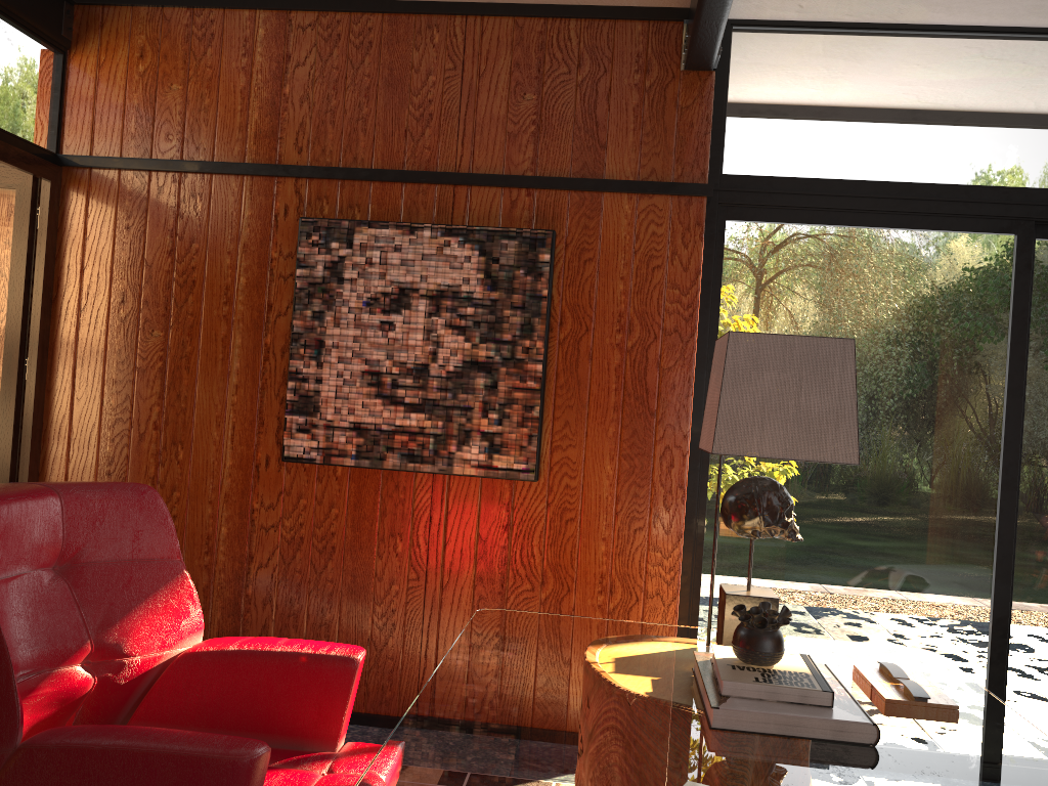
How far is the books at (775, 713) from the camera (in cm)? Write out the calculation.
Edges: (699, 697), (871, 719)
True size: about 33.1 cm
Size in pixels = sqrt((871 - 699)^2 + (719 - 697)^2) = 173 px
Focal length: about 910 px
Depth = focal length * true size / size in pixels = 910 * 33.1 / 173 = 174.1 cm
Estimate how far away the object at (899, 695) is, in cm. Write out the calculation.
Edges: (853, 665), (957, 721)
True size: about 23.7 cm
Size in pixels = sqrt((957 - 853)^2 + (721 - 665)^2) = 118 px
Depth = focal length * true size / size in pixels = 910 * 23.7 / 118 = 182.8 cm
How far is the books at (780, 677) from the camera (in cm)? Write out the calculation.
Edges: (713, 669), (826, 682)
True size: about 22.0 cm
Size in pixels = sqrt((826 - 713)^2 + (682 - 669)^2) = 114 px
Depth = focal length * true size / size in pixels = 910 * 22.0 / 114 = 175.6 cm
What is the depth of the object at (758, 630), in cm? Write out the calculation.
Edges: (763, 601), (763, 666)
True size: about 12.6 cm
Size in pixels = 666 - 601 = 65 px
Depth = focal length * true size / size in pixels = 910 * 12.6 / 65 = 176.4 cm
